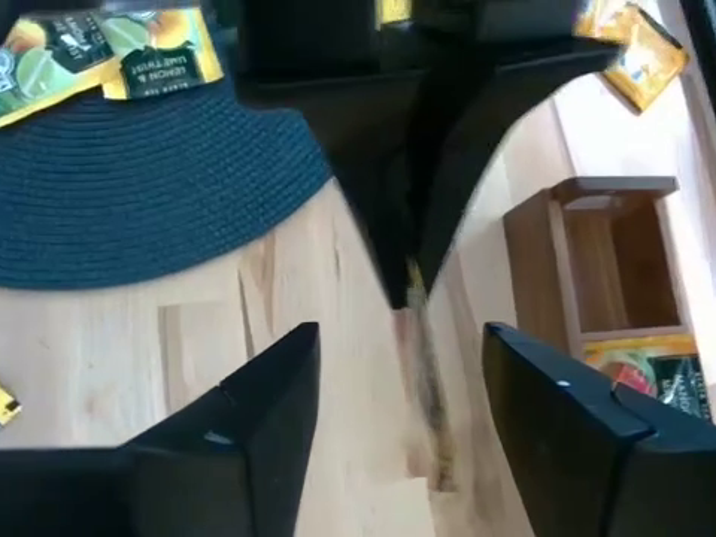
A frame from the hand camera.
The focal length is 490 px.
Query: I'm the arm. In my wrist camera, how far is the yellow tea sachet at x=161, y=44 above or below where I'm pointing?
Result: up: 78 millimeters
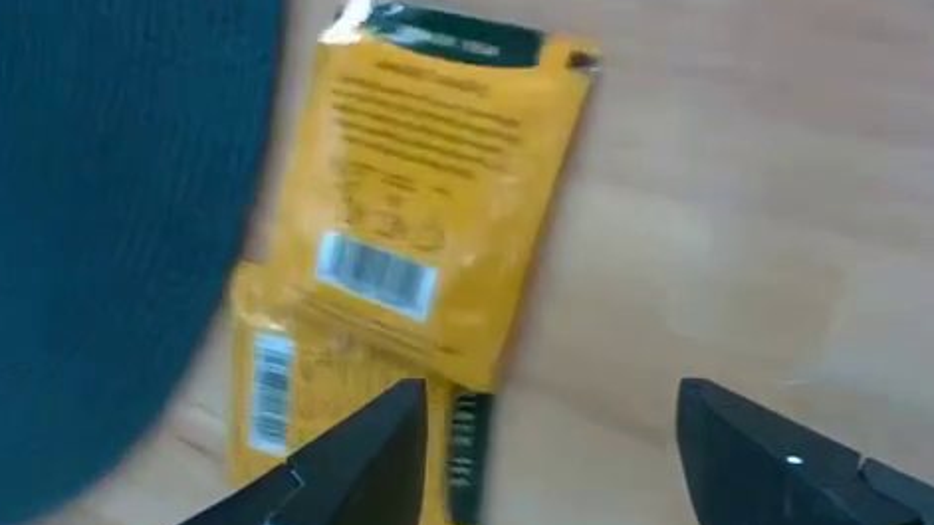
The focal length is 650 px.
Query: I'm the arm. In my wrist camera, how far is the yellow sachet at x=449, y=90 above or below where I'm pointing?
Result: up: 50 millimeters
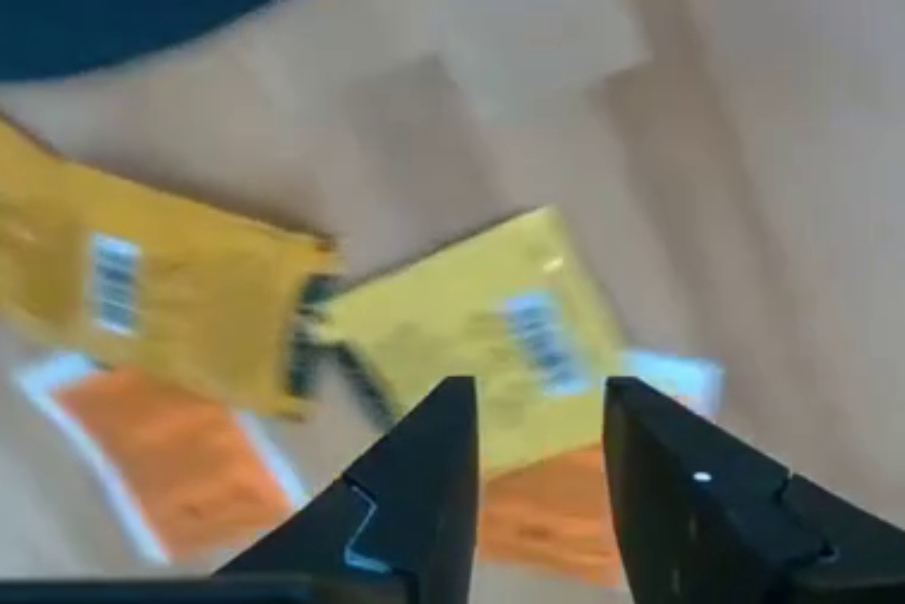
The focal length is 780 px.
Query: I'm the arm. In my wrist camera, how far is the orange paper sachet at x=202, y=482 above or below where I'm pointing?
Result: down: 93 millimeters
